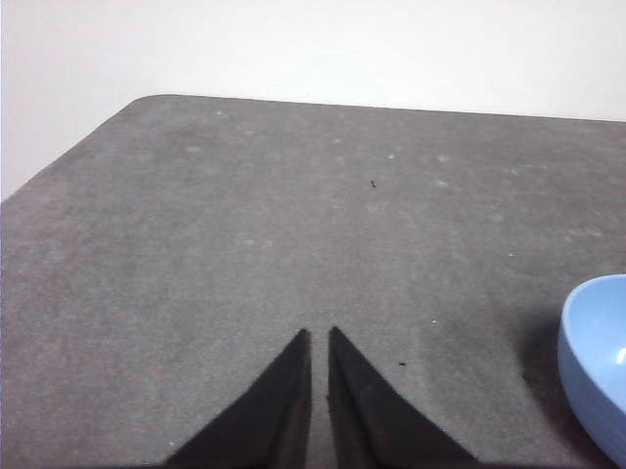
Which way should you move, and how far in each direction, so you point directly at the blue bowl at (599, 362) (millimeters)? right: 164; down: 92
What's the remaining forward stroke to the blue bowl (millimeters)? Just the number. 116
